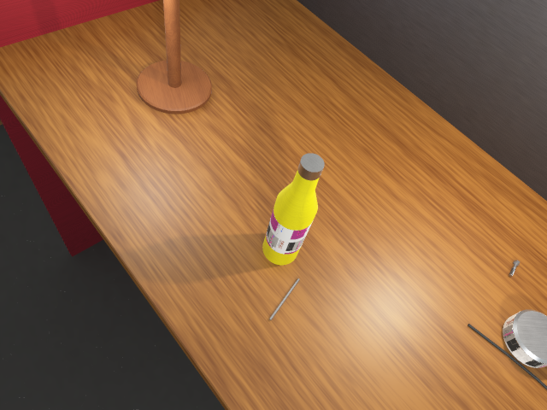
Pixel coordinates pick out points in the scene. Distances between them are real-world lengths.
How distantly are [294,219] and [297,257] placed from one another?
14.5cm

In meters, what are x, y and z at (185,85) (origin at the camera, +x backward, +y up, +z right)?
(-0.872, 0.243, -0.178)

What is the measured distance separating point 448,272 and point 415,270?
6.0 cm

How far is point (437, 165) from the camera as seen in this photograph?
88.2cm

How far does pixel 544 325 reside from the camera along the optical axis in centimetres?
67.7

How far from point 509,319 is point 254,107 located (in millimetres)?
607

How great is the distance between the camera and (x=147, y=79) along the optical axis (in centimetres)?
86.3

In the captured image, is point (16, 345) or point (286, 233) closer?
point (286, 233)

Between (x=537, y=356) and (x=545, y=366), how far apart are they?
31 mm

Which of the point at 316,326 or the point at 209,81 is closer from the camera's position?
the point at 316,326

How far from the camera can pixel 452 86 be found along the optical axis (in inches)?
35.89

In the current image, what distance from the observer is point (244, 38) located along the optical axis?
3.311 feet

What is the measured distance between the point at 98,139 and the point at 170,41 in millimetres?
221

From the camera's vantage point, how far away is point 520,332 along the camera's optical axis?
66.3 centimetres

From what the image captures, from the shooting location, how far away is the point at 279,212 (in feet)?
1.937

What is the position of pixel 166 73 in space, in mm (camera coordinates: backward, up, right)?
(-881, 270, -221)

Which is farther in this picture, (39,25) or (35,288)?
(35,288)

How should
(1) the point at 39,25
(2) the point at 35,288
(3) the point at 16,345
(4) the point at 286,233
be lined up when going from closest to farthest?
(4) the point at 286,233 → (1) the point at 39,25 → (3) the point at 16,345 → (2) the point at 35,288

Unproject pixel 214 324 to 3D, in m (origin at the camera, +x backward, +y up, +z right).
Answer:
(-0.630, -0.176, -0.086)

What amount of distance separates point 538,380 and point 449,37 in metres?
0.646

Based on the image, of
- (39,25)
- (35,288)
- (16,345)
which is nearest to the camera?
(39,25)

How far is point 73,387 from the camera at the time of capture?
4.396 ft

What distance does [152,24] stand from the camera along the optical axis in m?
0.983
